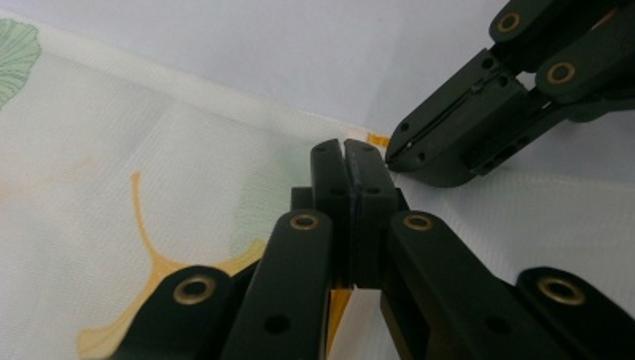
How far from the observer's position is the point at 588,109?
3.01 inches

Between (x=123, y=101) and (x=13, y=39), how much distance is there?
2.27 inches

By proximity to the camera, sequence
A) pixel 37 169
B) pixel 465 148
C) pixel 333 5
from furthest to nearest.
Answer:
pixel 333 5
pixel 37 169
pixel 465 148

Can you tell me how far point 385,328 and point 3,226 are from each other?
11.9 cm

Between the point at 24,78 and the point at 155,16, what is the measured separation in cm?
5.3

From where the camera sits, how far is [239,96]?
122 mm

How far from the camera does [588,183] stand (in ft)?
0.36

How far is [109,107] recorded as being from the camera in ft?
0.40

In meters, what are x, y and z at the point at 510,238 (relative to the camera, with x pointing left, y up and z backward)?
(-0.057, -0.017, -0.102)

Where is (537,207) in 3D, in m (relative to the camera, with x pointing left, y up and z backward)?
(-0.068, -0.009, -0.106)

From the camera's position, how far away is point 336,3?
0.14m

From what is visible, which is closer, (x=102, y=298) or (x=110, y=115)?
(x=102, y=298)

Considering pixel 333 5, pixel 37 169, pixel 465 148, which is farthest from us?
pixel 333 5

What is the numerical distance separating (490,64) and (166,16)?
0.12m

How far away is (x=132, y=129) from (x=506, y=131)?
4.54 inches

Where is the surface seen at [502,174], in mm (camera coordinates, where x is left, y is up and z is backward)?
(-60, 2, -111)

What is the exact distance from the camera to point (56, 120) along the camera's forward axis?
0.393 feet

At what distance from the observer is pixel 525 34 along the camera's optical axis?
0.09m

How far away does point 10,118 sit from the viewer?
121 millimetres

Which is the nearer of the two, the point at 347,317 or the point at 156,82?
the point at 347,317

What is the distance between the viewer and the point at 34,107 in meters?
0.12

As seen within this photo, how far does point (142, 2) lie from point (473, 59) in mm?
131
